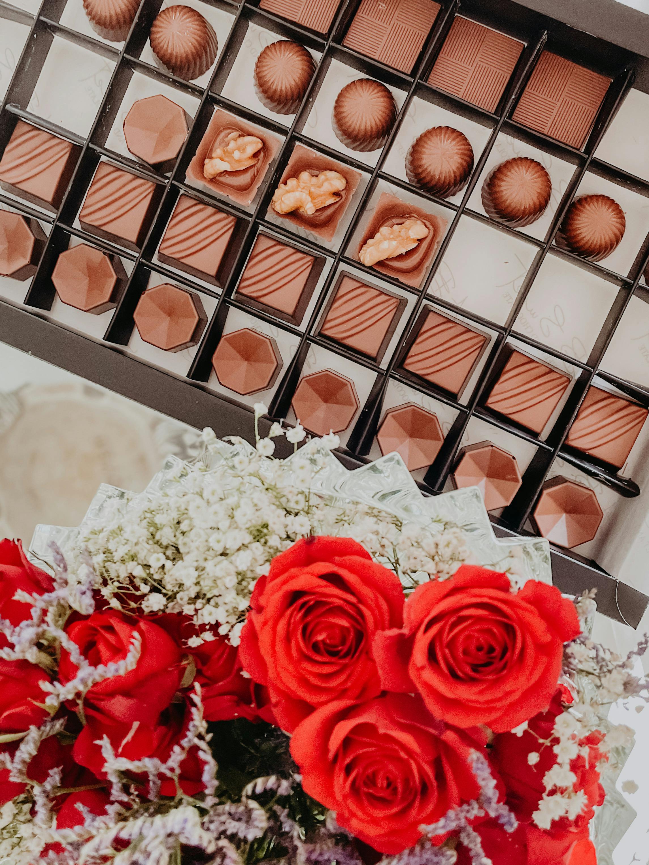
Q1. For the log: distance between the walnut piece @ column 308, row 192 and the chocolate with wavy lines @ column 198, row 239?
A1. Around 4.4 cm, point to point.

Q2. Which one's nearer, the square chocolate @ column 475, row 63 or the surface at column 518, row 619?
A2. Pretty sure it's the surface at column 518, row 619.

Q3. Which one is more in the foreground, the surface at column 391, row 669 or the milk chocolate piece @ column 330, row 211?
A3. Pretty sure it's the surface at column 391, row 669.

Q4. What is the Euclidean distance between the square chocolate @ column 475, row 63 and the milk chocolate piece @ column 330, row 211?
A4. I'd say 7.4 cm.

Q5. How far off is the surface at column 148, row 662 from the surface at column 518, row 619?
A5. Looks like 6.2 cm.

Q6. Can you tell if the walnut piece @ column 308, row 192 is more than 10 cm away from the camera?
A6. yep

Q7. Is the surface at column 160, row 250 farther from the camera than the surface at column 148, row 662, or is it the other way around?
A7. The surface at column 160, row 250 is the farther one.

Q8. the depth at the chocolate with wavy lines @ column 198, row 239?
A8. The depth is 26.4 cm.

